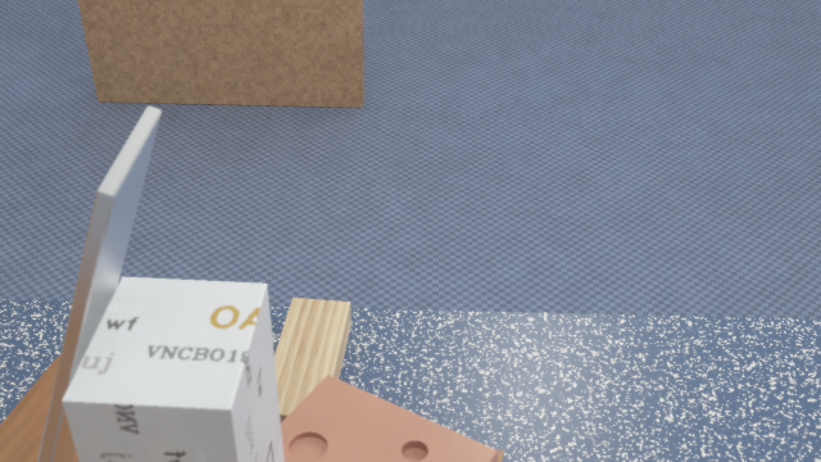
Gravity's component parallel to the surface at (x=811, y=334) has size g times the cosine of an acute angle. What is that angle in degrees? 90 degrees
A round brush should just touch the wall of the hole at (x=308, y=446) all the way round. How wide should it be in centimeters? 1.7 cm
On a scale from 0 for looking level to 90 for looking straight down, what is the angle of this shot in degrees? 36 degrees
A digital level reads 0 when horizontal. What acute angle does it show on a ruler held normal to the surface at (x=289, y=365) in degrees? 90 degrees
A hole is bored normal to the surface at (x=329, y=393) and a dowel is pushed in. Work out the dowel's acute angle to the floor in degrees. 90 degrees
